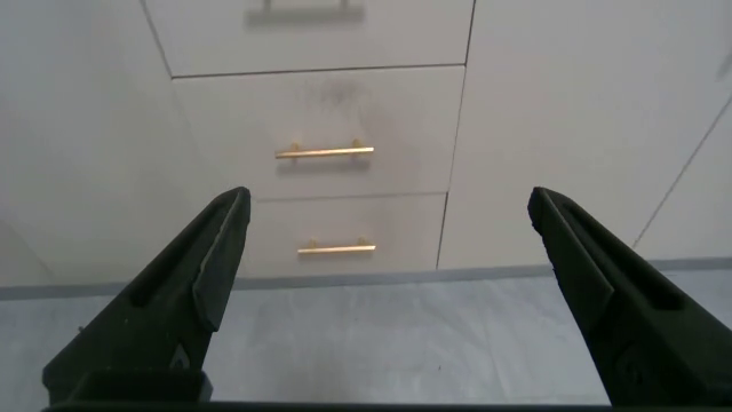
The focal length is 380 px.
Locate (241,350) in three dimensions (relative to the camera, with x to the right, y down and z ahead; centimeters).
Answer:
(-23.9, 28.7, 73.1)

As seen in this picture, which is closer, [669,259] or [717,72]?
[717,72]

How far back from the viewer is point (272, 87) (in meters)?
0.51

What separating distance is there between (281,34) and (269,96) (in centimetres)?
8.8

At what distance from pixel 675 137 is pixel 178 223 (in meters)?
0.86

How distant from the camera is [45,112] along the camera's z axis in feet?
1.70

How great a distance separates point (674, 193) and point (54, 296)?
129.5cm

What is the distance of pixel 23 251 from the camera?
70.7 centimetres

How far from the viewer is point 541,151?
2.009 feet

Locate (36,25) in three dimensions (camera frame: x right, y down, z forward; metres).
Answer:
(-0.390, -0.213, 0.442)

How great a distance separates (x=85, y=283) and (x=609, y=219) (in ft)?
3.60

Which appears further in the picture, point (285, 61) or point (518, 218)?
point (518, 218)

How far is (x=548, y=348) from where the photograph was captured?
2.295 feet

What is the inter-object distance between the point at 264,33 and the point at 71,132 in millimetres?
331

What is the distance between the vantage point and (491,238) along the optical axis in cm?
75.9

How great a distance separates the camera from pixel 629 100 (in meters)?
0.55

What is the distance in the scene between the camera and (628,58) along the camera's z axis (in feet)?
1.67

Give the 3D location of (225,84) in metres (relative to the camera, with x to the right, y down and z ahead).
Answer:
(-0.187, -0.164, 0.505)

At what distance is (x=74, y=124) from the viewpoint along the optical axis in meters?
0.53

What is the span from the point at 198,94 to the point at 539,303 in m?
0.73

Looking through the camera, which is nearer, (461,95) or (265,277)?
(461,95)
